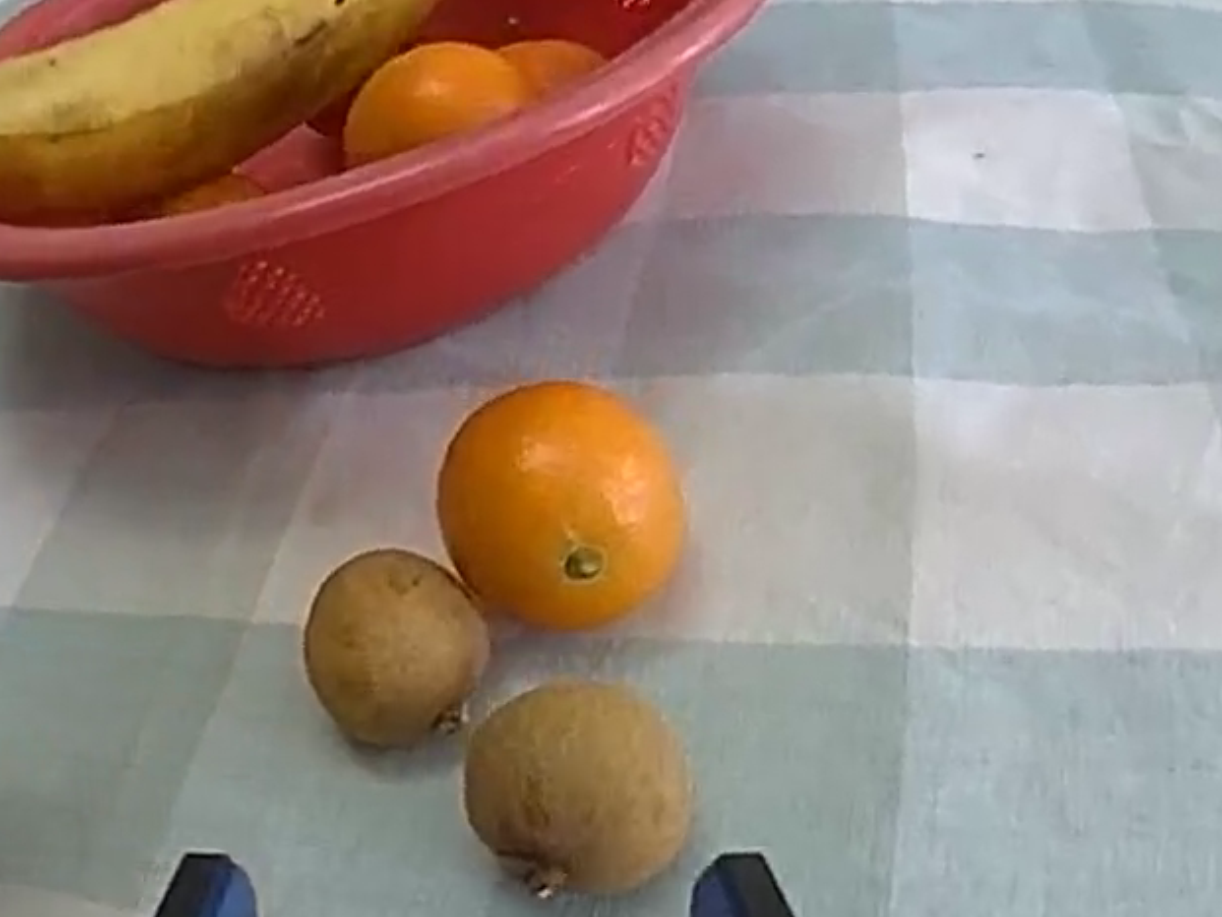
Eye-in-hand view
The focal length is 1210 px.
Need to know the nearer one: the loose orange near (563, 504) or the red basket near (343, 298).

The loose orange is the nearer one.

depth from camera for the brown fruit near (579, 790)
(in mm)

Close to 142 mm.

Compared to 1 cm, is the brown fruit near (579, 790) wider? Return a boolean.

True

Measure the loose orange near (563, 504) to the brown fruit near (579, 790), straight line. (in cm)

Approximately 4.2 cm.

